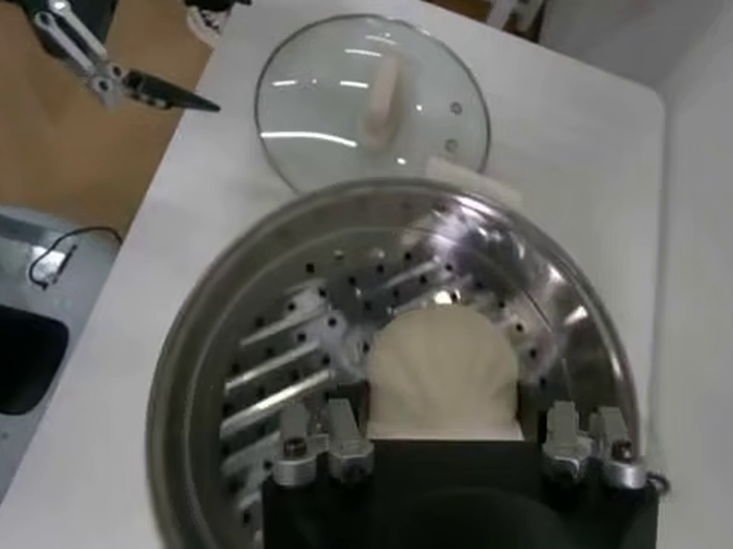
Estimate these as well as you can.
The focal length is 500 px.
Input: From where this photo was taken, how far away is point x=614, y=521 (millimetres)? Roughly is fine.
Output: 126 mm
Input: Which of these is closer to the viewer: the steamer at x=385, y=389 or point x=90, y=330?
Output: The steamer at x=385, y=389
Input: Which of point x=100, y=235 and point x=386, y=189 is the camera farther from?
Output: Point x=100, y=235
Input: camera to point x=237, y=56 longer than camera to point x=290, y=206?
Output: Yes
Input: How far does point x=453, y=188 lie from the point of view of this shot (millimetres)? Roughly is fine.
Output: 335 mm
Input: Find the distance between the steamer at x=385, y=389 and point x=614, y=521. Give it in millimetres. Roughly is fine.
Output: 118 mm
